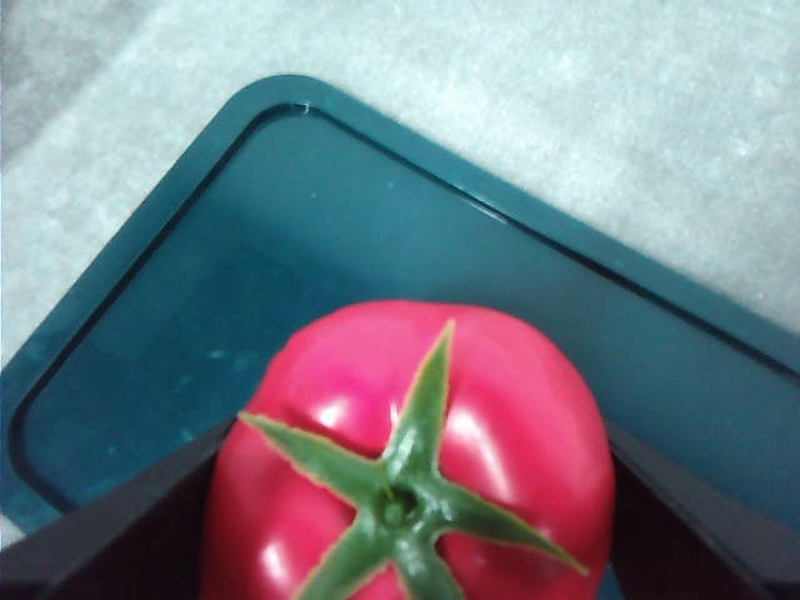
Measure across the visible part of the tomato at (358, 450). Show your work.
Physical size ≈ 6.8 cm
Edge pixels: (220, 450), (609, 450)
Size in the image = 609 - 220 = 389 px
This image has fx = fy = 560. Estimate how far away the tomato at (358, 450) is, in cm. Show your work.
Depth = focal length · physical size / size in the image = 560 · 6.8 / 389 = 9.8 cm
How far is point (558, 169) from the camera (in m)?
0.186
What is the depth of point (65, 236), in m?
0.190
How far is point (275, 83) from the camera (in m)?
0.194
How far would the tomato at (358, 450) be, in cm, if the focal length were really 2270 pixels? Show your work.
Depth = focal length · physical size / size in the image = 2270 · 6.8 / 389 = 39.7 cm
